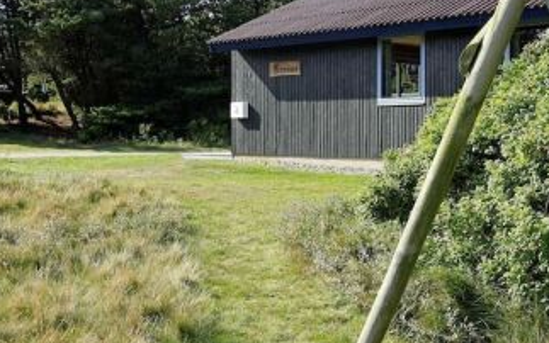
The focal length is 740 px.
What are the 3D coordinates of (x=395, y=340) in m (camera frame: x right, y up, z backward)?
(0.72, -1.00, -4.39)

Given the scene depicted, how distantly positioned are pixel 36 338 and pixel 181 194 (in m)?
5.85

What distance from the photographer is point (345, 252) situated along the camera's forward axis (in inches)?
228

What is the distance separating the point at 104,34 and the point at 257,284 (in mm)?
24803

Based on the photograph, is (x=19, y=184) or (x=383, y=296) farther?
(x=19, y=184)

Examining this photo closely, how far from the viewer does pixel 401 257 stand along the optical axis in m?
2.54

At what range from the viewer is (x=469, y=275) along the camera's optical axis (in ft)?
15.6

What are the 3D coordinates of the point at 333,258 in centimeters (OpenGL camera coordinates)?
(46, -67, -573)

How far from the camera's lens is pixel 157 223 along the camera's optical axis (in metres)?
7.32

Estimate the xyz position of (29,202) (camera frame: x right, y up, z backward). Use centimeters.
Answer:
(-261, -33, -827)

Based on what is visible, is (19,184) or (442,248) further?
(19,184)

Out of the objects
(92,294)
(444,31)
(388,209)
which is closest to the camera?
(92,294)

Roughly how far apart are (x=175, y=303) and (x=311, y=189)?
599 centimetres

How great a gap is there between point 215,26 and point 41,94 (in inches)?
426

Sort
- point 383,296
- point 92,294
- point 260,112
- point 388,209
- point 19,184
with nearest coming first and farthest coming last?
point 383,296
point 92,294
point 388,209
point 19,184
point 260,112

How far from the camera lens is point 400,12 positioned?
1361cm

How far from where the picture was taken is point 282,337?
4.56 m

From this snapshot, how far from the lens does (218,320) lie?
15.6 ft

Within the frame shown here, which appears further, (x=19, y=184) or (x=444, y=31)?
(x=444, y=31)

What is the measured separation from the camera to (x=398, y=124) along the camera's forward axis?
13.8 metres

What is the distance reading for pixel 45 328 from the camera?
14.0 ft

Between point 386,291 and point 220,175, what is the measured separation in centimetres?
1053

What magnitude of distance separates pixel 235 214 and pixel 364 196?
215 centimetres
